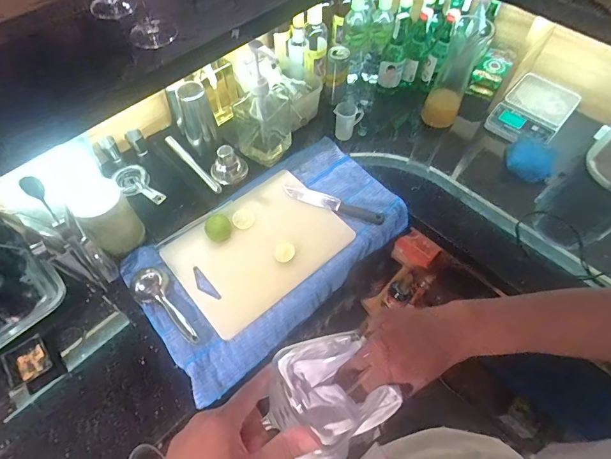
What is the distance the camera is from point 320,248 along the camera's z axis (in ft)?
2.500

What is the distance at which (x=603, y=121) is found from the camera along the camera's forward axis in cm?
90.4

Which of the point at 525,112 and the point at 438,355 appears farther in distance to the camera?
the point at 525,112

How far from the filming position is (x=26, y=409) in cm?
61.2

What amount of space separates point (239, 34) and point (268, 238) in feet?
1.299

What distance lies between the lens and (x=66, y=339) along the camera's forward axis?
690 mm

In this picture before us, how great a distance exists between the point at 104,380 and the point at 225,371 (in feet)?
0.705

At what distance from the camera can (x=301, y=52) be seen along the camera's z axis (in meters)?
0.982

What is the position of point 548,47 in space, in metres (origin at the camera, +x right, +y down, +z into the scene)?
(0.737, -0.551, 1.096)

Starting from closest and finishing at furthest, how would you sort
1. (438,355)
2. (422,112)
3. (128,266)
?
(438,355), (128,266), (422,112)

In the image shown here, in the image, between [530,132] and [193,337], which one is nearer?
[193,337]

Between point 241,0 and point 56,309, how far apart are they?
27.64 inches

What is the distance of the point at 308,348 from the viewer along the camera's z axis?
0.344m

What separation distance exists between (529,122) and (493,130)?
82mm

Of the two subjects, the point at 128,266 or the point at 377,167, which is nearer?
the point at 128,266

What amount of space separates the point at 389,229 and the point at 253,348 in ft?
1.293

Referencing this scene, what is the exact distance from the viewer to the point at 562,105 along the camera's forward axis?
99.8cm

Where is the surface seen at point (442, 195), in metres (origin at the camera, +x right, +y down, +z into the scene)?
(0.456, -0.113, 1.199)

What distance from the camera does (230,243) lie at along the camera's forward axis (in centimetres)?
76.7

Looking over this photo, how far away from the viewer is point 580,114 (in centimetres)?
98.4

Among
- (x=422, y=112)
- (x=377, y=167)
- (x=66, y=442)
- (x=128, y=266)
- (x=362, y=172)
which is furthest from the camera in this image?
(x=377, y=167)

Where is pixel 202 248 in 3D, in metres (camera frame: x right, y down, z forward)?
(-0.217, 0.040, 0.756)

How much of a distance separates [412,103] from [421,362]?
0.956m
